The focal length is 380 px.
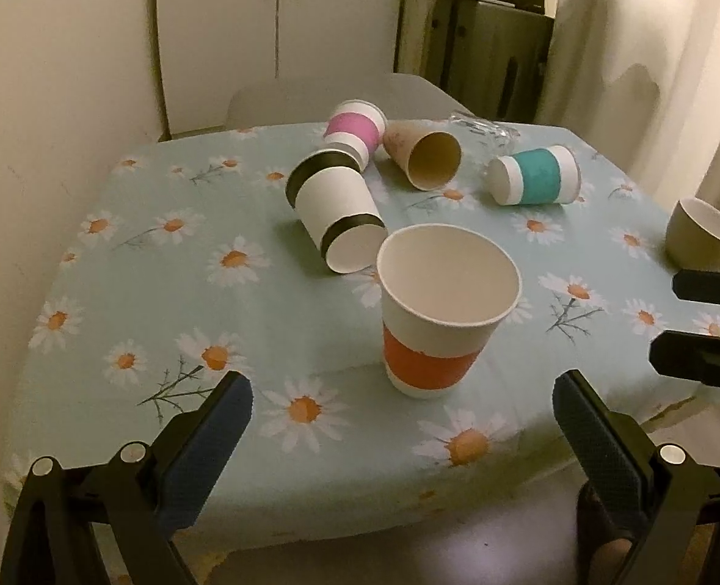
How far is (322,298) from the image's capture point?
11.45 inches

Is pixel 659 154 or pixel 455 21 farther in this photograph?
pixel 455 21

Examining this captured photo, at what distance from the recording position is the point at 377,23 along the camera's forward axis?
1.256 metres

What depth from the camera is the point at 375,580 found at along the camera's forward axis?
45.3 centimetres

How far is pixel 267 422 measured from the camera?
0.218 metres

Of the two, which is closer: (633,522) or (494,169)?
(633,522)

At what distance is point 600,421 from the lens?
7.6 cm

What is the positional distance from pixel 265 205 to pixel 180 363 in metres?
0.194

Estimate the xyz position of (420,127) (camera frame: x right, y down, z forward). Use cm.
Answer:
(6.4, -18.2, 38.5)

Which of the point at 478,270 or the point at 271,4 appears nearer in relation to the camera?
the point at 478,270

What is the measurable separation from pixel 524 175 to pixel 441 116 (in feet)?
1.341

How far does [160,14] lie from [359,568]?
177.8 cm

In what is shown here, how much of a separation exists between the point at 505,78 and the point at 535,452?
119.9cm

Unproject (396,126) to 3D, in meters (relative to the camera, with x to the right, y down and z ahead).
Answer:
(0.040, -0.197, 0.417)

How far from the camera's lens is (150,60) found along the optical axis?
1.125 m

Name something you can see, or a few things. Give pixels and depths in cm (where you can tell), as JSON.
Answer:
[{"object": "teal band", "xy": [535, 175]}, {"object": "plain brown cup", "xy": [425, 154]}, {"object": "pink band", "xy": [355, 129]}, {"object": "orange band", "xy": [430, 360]}, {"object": "table", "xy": [116, 300], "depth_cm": 28.0}]

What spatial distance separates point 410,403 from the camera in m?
0.230

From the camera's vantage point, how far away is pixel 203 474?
81mm
